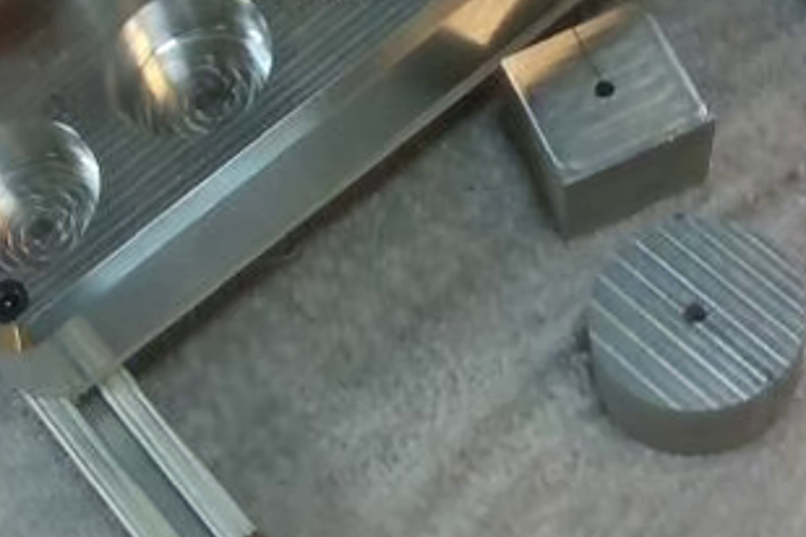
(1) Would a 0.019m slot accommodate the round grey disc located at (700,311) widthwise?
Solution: no
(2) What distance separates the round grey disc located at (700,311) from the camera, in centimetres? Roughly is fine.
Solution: 37
